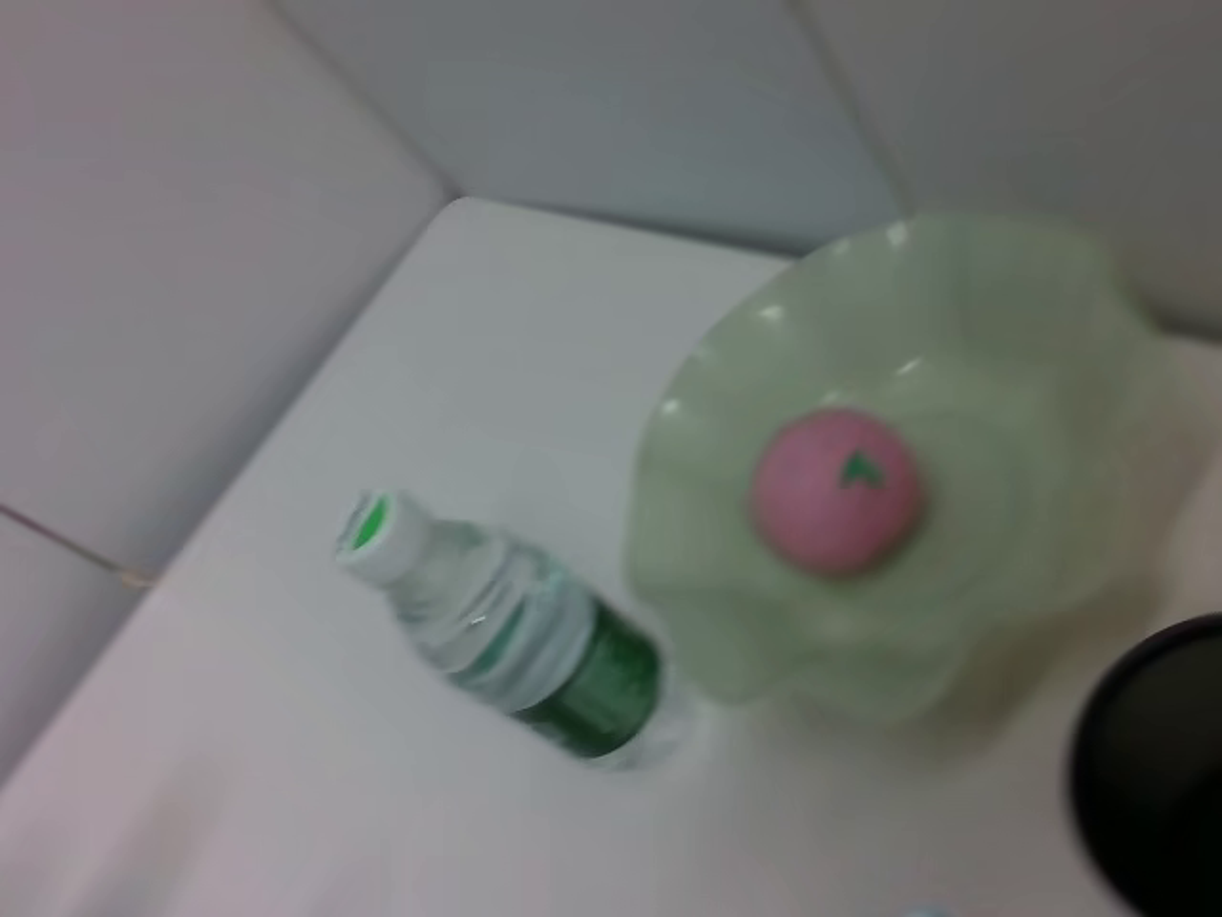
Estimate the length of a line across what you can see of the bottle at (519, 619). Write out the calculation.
True span ≈ 5.8 cm
Edge pixels: (474, 696), (554, 560)
Apparent span = √((554 - 474)² + (696 - 560)²) = 158 px
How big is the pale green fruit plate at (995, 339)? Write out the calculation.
True span ≈ 20.7 cm
Edge pixels: (665, 619), (1130, 302)
Apparent span = √((1130 - 665)² + (619 - 302)²) = 563 px
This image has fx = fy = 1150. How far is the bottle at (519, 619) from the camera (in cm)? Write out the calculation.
Distance = focal length · true span / apparent span = 1150 · 5.8 / 158 = 42.2 cm
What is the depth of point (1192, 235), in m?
0.414
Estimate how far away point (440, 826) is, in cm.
53.5
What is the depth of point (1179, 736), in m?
0.330
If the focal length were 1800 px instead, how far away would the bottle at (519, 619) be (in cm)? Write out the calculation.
Distance = focal length · true span / apparent span = 1800 · 5.8 / 158 = 66.1 cm
